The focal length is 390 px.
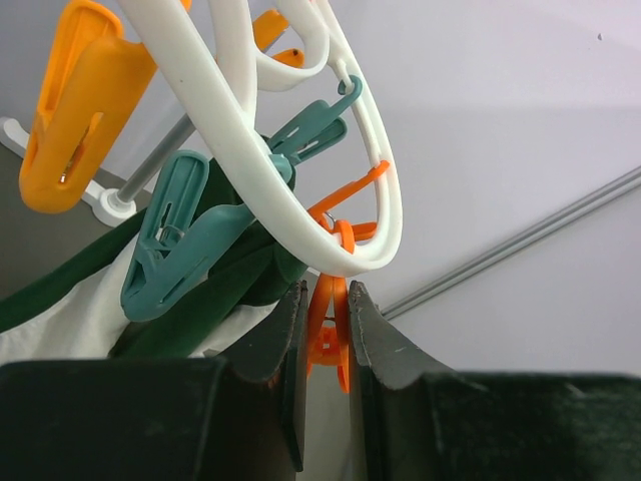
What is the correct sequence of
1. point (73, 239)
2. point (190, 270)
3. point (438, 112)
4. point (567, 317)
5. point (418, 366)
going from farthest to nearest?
point (567, 317), point (438, 112), point (73, 239), point (190, 270), point (418, 366)

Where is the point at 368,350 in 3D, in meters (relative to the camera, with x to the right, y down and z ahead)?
(0.009, 0.024, 0.084)

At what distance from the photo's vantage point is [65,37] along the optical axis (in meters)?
0.159

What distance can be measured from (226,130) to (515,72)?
0.685m

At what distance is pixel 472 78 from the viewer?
630 mm

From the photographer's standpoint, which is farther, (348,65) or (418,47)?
(418,47)

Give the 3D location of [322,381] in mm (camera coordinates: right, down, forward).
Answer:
(-7, 282, 785)

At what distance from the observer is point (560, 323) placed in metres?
0.839

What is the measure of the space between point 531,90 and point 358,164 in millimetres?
321

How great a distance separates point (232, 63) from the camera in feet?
0.340

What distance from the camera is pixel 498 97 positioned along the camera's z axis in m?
0.664

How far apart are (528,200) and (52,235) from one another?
35.36 inches

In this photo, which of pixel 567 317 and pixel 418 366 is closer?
pixel 418 366

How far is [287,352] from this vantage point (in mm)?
83

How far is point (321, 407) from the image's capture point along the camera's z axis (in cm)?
74.7

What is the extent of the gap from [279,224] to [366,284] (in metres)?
0.957

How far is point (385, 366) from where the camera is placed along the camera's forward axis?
2.92 inches
